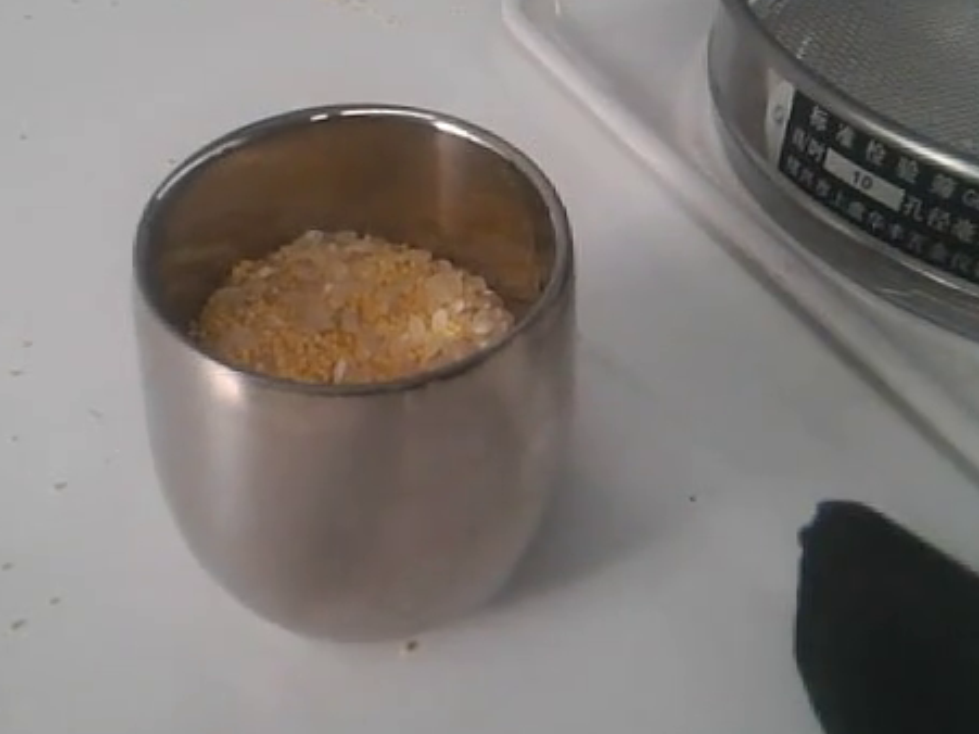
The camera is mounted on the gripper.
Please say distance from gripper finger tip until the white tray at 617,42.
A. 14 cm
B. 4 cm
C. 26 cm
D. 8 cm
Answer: C.
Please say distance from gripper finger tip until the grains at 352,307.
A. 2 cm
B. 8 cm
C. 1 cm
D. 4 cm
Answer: B.
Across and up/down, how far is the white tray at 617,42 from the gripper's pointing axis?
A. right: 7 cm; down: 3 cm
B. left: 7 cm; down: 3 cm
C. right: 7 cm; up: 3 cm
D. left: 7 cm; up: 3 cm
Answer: C.
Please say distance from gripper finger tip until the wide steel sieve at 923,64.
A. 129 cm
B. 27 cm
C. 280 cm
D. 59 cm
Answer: B.
